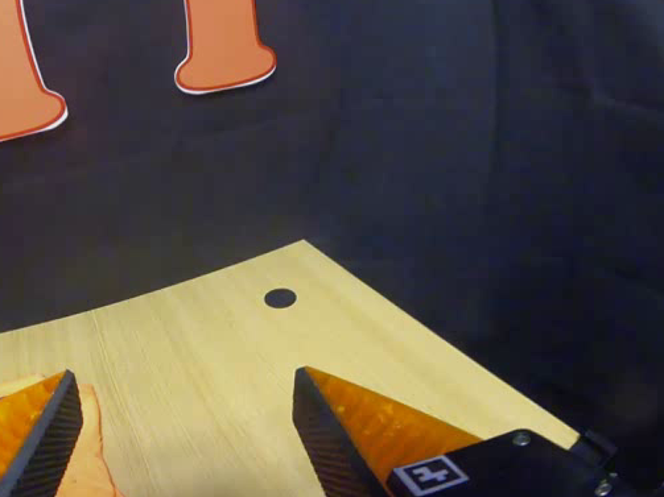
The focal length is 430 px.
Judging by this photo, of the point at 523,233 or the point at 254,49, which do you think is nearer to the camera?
the point at 254,49

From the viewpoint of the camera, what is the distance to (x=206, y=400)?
498 mm

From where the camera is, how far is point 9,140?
16.13 inches

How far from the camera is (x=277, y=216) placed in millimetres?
745

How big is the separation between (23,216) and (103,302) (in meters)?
0.229

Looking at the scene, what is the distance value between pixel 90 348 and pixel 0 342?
7.00 inches

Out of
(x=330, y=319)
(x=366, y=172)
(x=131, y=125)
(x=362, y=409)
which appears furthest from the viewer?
(x=366, y=172)

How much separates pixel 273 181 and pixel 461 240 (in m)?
0.348

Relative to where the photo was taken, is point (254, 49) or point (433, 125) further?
point (433, 125)

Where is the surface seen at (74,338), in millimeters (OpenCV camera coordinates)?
(-392, 177, 572)

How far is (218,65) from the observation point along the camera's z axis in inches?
20.77

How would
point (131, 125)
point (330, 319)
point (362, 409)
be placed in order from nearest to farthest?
point (362, 409), point (131, 125), point (330, 319)

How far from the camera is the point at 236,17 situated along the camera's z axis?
503 mm

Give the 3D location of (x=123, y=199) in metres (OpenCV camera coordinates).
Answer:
(-0.300, -0.078, 0.555)

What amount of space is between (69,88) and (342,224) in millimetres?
563

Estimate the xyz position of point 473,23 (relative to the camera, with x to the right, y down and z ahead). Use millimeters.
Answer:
(242, -348, 526)

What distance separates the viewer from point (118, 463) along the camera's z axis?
1.270 ft

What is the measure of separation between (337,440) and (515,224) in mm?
635

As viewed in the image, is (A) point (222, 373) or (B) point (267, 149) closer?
(A) point (222, 373)

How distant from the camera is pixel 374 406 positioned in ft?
0.412

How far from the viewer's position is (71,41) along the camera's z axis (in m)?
0.391

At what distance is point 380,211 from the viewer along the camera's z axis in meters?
0.778

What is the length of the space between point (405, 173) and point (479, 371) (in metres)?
0.383
